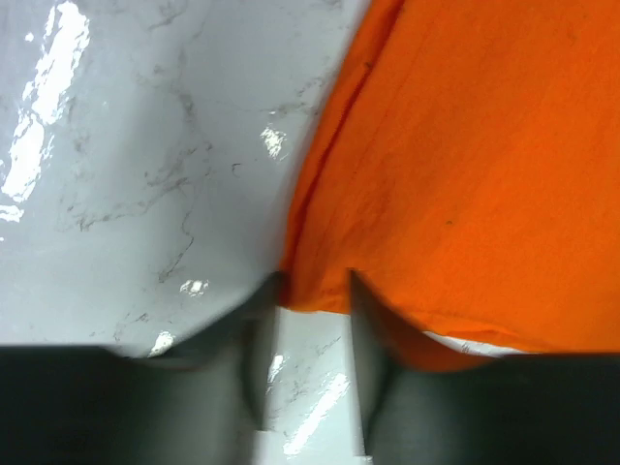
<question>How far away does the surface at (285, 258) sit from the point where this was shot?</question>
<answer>0.150 m, roughly.</answer>
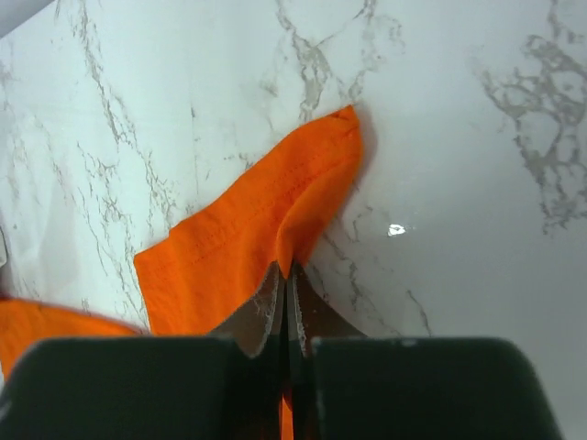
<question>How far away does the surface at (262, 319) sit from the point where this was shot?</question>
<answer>0.087 m, roughly.</answer>
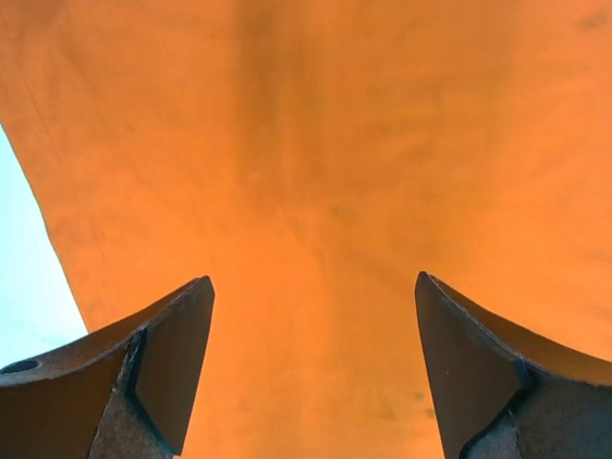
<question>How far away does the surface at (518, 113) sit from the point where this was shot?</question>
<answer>0.221 m, roughly.</answer>
